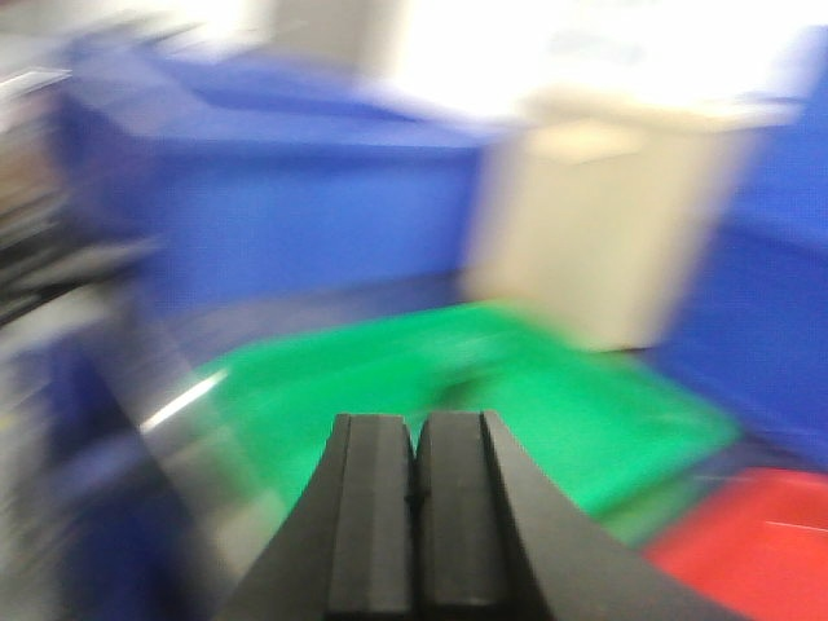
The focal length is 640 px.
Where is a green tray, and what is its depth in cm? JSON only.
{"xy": [608, 427], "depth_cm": 50.3}
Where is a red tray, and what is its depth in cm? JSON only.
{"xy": [752, 546], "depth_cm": 39.4}
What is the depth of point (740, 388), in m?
0.555
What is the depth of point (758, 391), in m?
0.544
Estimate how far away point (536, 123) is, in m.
0.647
